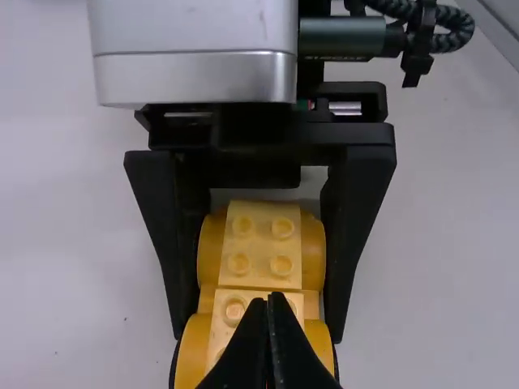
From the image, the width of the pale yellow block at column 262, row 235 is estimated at 3.2 centimeters.
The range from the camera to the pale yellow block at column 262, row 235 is 13.4 centimeters.
